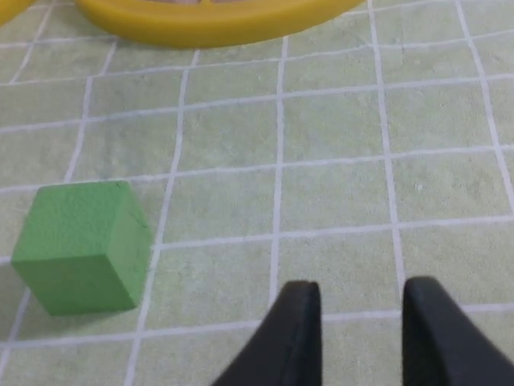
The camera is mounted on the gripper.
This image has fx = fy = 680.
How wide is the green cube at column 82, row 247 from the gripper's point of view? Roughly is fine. approx. 2 in
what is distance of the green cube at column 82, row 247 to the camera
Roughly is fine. approx. 9 in
